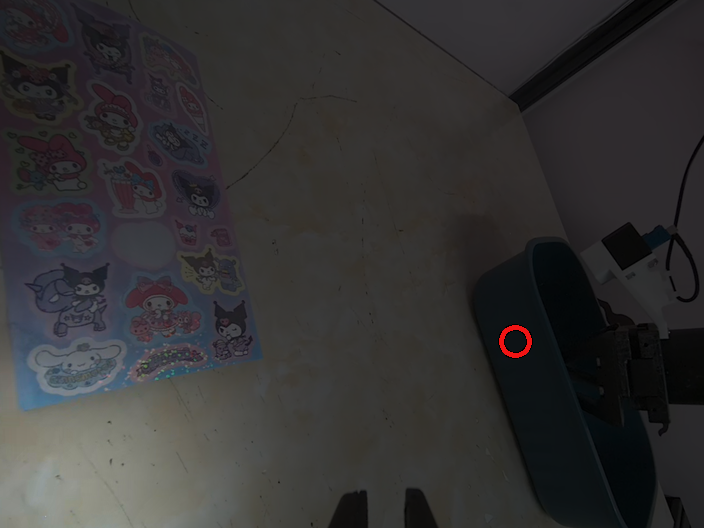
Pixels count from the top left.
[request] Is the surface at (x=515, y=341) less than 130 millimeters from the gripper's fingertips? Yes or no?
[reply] No
